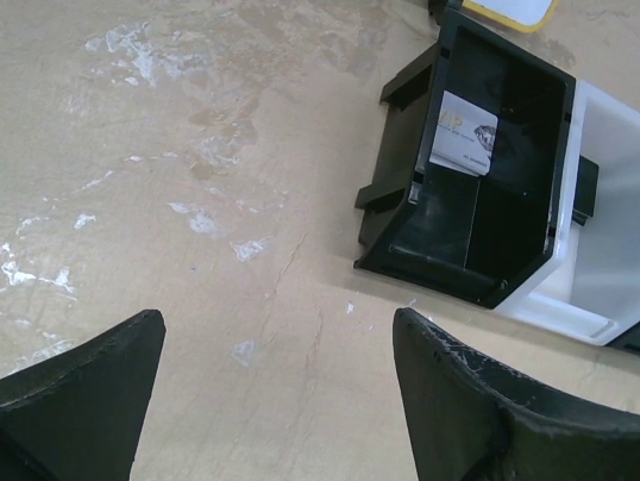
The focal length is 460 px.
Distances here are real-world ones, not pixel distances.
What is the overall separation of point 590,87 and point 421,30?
0.461 feet

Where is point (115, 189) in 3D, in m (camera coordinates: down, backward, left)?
(-0.032, -0.291, 0.131)

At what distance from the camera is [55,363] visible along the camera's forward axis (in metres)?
0.094

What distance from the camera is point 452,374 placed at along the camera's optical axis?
3.64 inches

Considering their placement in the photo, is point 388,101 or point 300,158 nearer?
point 300,158

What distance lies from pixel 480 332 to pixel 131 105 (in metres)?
0.318

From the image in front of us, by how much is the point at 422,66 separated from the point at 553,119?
0.374 ft

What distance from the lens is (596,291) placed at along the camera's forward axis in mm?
411

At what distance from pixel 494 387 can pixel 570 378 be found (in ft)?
1.316

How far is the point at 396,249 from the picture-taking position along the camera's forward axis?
1.011ft

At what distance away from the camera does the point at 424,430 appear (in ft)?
0.370

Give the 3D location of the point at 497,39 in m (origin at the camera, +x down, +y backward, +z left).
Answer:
(-0.139, -0.324, -0.123)

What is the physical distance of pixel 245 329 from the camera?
1.029 feet

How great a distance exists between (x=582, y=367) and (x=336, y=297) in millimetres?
255

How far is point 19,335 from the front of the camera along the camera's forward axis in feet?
0.859

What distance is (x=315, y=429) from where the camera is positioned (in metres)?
0.325

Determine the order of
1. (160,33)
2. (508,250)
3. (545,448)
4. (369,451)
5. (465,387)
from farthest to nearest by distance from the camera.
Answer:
(508,250) > (369,451) > (160,33) > (465,387) > (545,448)

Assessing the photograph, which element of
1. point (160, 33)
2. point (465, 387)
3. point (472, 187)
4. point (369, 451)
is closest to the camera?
point (465, 387)

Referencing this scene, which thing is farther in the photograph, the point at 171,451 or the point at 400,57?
the point at 400,57

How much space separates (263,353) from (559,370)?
0.275m

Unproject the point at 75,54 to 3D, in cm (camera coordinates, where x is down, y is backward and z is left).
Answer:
(-12.0, -28.9, 15.8)

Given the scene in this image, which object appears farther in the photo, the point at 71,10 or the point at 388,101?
the point at 388,101

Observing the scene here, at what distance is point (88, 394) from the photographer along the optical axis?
92 millimetres
